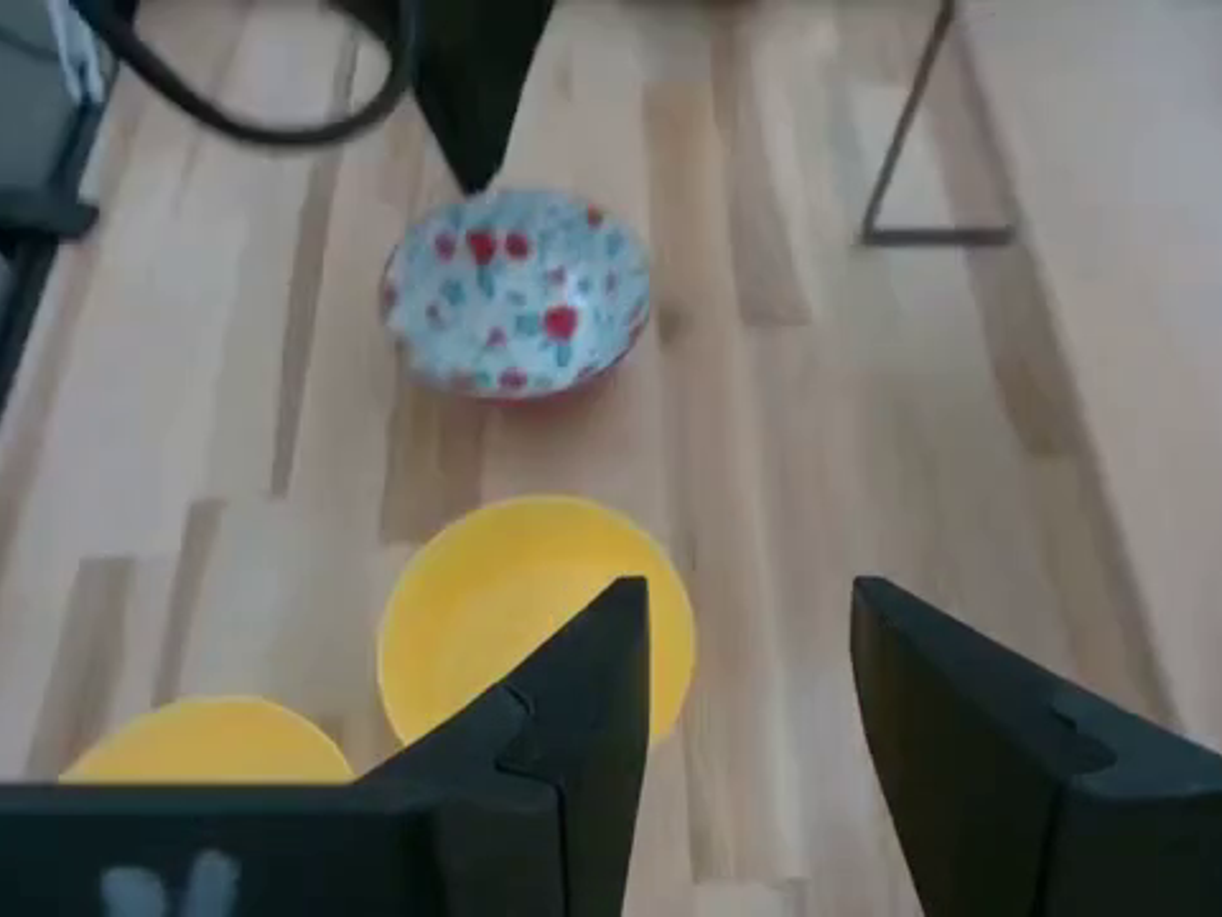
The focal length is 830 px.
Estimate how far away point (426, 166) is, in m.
0.477
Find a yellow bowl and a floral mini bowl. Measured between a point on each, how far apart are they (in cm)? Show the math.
Yellow bowl: pixel (525, 559), depth ≈ 35.8 cm
Floral mini bowl: pixel (512, 284), depth ≈ 39.0 cm
Difference in the image plane ≈ 12.6 cm
Depth difference = 39.0 − 35.8 = 3.2 cm
Total distance = √(difference in the image plane² + depth difference²) = √(12.6² + 3.2²) = 13.0 cm
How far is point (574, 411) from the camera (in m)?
0.410
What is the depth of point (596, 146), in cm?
48.9
